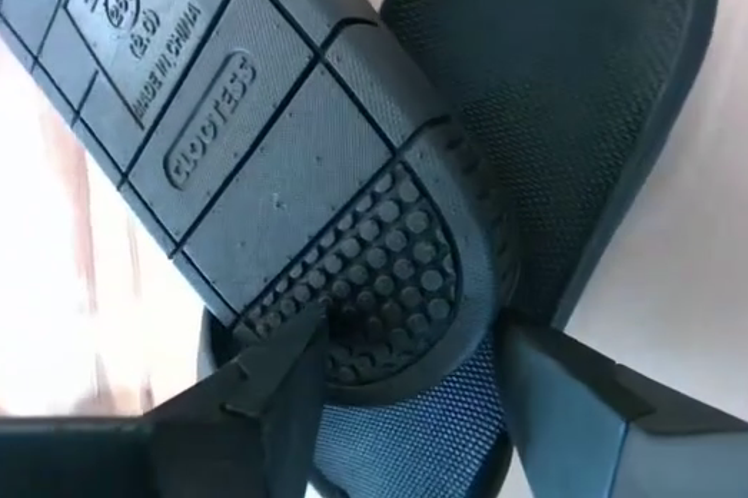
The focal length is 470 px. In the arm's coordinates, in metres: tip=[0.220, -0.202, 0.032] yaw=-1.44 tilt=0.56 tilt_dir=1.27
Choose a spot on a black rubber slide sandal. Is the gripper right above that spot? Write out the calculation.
Black rubber slide sandal: pixel (249, 106)
Spot straight below the gripper: (417, 327)
Error right in the picture ≈ -0.034 m
Error up in the picture ≈ 0.051 m
Picture right, in the arm's axes = (cos(yaw), sin(yaw)) = (cos(-1.44), sin(-1.44)) = (0.130, -0.991)
Picture up, in the arm's axes = (-sin(yaw), cos(yaw)) = (0.991, 0.130)
Move = error right × picture right + error up × picture up = -0.034 × (0.130, -0.991) + 0.051 × (0.991, 0.130) = (0.046, 0.040) m
Goal = tip + move = (0.220, -0.202) + (0.046, 0.040) = (0.266, -0.162) m
Length of the move = √(0.046² + 0.040²) = 0.061 m
Lined up (within 0.02 m)? 0.061 ≥ 0.02, so no
